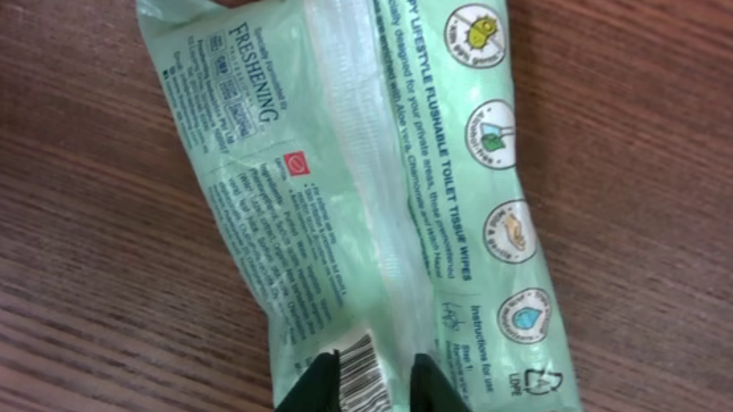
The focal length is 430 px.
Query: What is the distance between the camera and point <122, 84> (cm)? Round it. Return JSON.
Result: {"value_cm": 12}
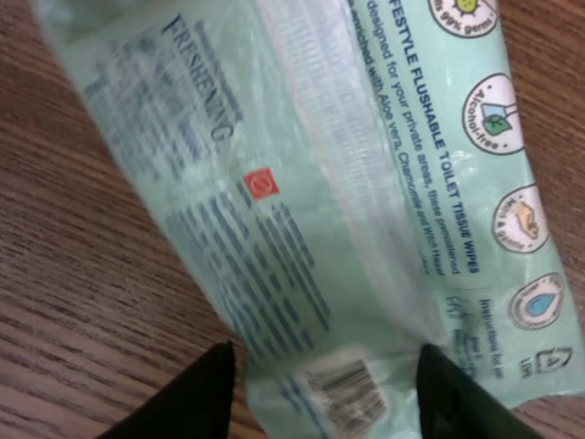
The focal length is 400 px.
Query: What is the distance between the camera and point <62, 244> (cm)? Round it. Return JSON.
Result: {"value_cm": 11}
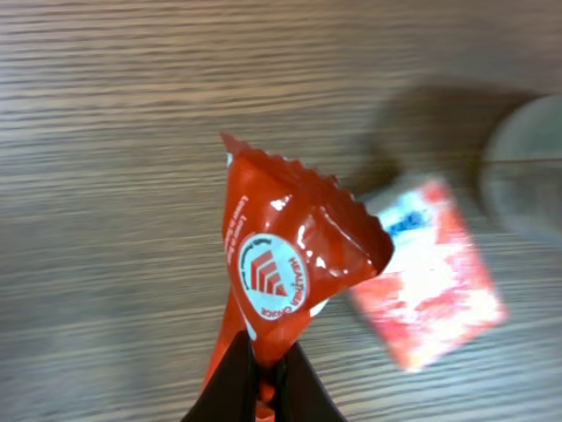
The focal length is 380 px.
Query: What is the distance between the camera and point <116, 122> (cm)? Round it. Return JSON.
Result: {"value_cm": 15}
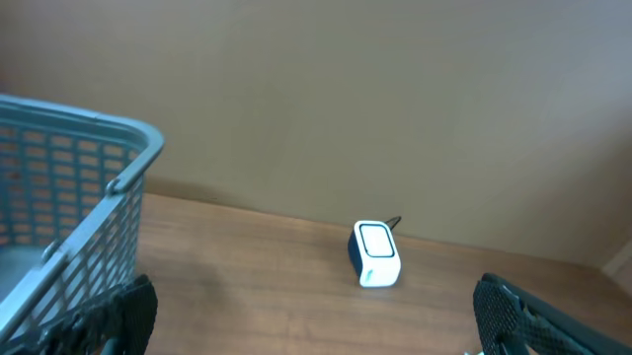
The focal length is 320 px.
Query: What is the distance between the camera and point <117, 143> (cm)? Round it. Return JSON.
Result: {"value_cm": 44}
